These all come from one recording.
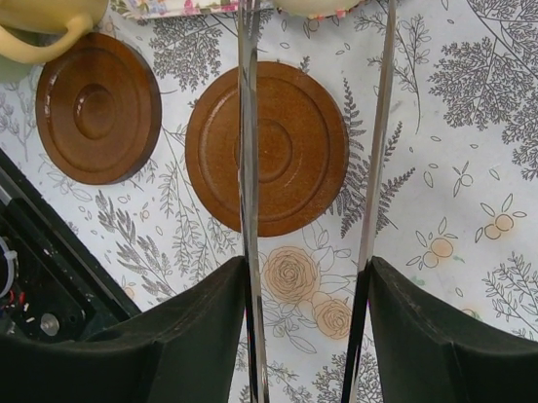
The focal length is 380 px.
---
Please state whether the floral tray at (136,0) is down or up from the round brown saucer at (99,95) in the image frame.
up
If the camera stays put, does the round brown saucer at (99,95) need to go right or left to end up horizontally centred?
right
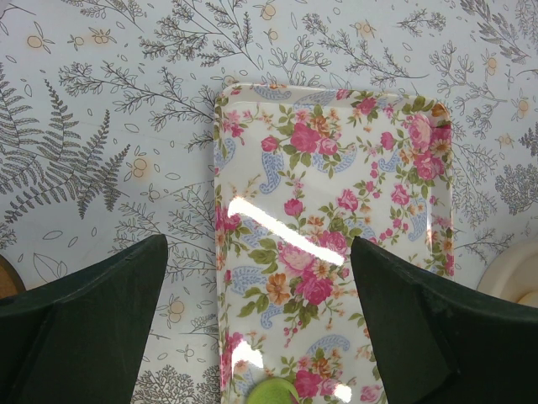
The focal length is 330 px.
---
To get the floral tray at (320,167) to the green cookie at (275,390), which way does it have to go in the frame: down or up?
down
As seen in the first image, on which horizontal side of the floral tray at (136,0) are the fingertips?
right
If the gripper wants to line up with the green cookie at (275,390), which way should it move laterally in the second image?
right
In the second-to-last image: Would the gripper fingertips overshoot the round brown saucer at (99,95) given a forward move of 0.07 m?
no
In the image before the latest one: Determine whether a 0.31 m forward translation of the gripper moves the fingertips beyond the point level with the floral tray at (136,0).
yes
